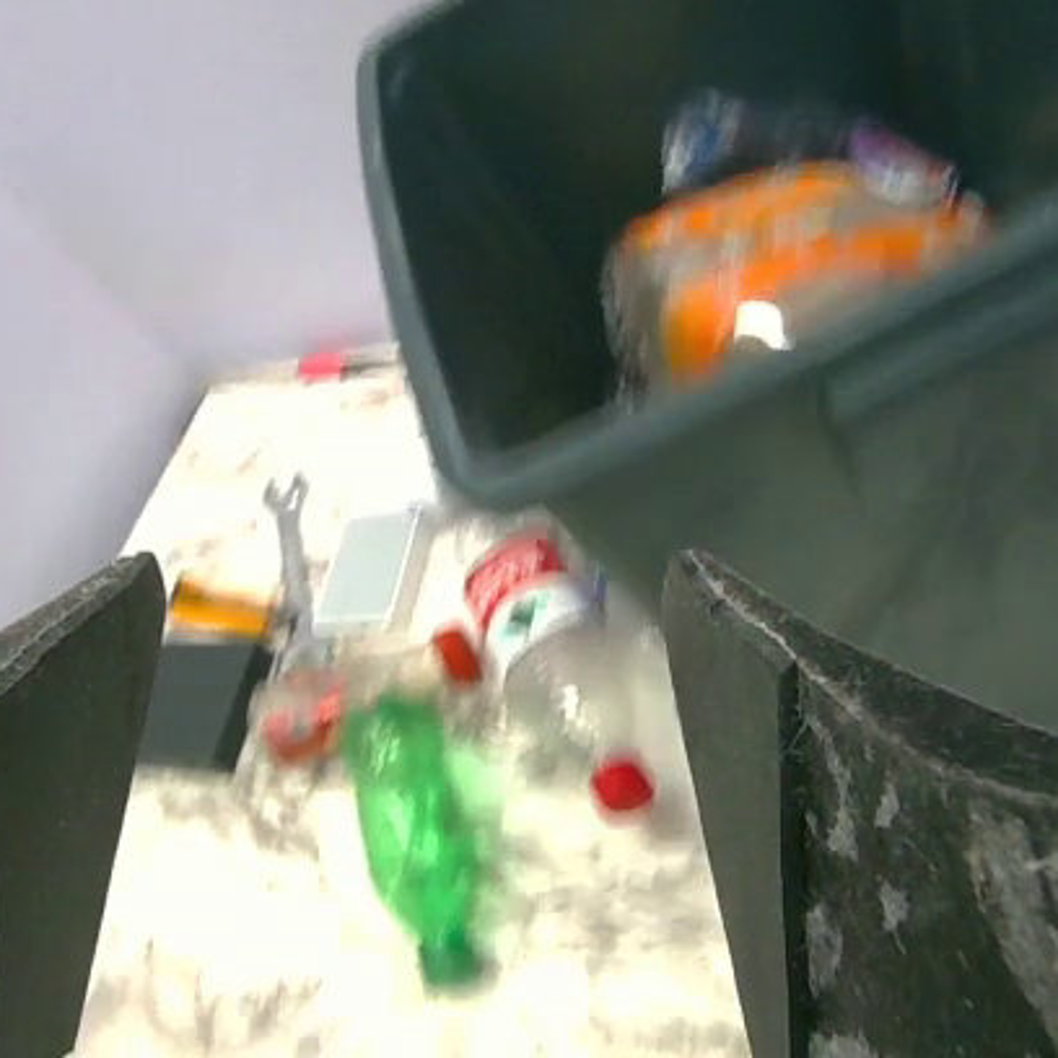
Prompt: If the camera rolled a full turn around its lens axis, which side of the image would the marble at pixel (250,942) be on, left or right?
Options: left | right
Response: left

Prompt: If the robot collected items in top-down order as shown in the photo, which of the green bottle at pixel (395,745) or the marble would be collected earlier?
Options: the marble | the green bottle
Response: the green bottle

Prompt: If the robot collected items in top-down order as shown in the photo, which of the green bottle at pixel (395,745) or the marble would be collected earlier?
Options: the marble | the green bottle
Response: the green bottle

